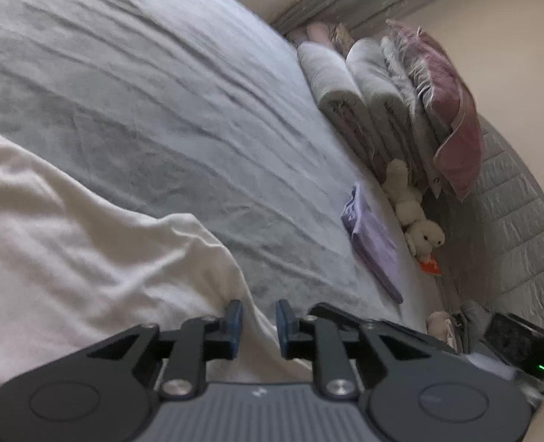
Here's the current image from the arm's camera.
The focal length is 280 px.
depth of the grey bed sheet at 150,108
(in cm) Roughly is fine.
About 21cm
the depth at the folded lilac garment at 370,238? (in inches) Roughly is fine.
About 17in
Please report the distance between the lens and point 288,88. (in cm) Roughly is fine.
About 63cm
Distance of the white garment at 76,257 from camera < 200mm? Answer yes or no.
Yes
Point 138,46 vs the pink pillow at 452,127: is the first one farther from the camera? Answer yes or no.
No
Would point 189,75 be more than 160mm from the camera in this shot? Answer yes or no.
Yes
